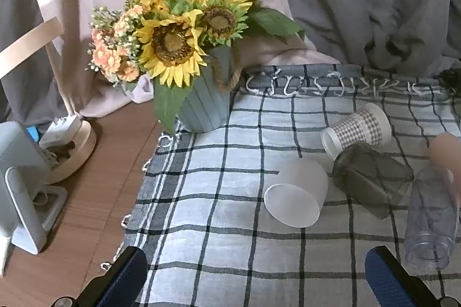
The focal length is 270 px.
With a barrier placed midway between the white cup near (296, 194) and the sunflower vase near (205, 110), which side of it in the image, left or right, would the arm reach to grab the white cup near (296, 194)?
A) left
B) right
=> B) right
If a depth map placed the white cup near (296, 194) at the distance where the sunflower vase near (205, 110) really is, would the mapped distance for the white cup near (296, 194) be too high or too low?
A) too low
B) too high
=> B) too high
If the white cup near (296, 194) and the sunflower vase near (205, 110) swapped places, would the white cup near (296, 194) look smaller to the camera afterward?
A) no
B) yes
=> B) yes
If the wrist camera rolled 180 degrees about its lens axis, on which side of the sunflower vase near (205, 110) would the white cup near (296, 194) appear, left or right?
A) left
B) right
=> A) left
